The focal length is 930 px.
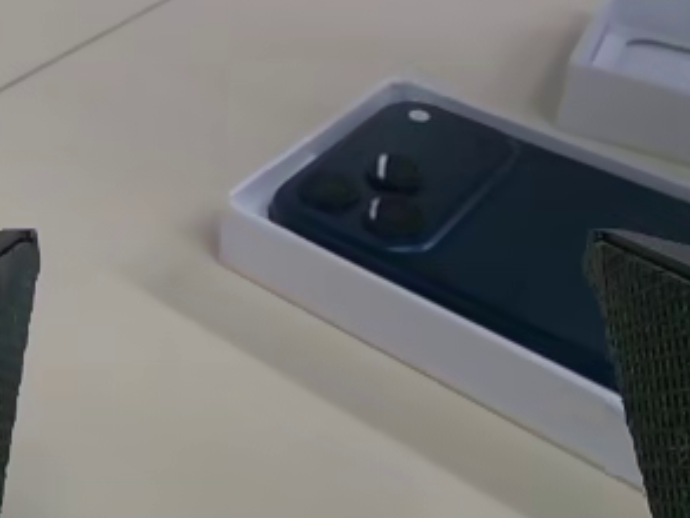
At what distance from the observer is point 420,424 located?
0.710 ft

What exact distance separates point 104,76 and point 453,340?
0.571ft

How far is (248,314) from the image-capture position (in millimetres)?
239

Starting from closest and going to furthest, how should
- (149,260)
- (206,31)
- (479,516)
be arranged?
1. (479,516)
2. (149,260)
3. (206,31)

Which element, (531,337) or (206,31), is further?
(206,31)

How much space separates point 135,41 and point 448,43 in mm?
124

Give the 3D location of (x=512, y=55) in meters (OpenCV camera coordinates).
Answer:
(0.065, -0.081, 0.371)

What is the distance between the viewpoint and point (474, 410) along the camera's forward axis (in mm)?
221

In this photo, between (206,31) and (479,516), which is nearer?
(479,516)

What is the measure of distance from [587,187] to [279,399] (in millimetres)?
110

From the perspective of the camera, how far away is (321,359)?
0.754ft

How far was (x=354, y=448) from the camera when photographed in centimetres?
20.8

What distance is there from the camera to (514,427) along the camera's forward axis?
0.718 feet

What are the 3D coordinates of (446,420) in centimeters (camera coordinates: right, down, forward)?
(2.2, 3.6, 21.9)

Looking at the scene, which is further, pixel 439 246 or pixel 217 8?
pixel 217 8

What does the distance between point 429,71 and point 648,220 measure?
125mm

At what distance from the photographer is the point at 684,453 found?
89mm

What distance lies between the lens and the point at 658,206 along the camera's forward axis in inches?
10.41

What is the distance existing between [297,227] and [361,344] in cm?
3.4

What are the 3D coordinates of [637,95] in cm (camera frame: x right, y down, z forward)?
(9.7, -5.5, 32.0)

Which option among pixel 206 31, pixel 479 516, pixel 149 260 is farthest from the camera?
pixel 206 31

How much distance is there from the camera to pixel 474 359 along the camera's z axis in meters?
0.219

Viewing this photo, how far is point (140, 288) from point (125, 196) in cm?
4.1
